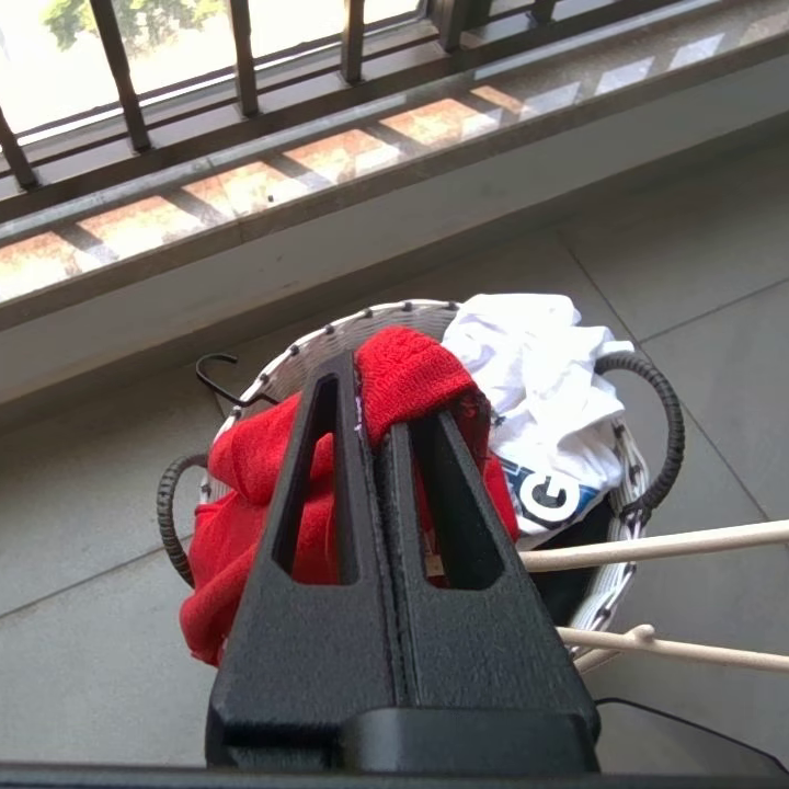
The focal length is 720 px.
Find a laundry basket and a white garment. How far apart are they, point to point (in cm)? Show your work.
Laundry basket: pixel (615, 522), depth ≈ 60.0 cm
White garment: pixel (527, 352), depth ≈ 61.9 cm
Offset in the image plane ≈ 16.1 cm
Depth offset = 61.9 − 60.0 = 1.9 cm
Total distance = √(offset in the image plane² + depth offset²) = √(16.1² + 1.9²) = 16.2 cm
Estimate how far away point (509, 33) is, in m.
0.838
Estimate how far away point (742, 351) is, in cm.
101.3
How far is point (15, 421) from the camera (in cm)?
97.3
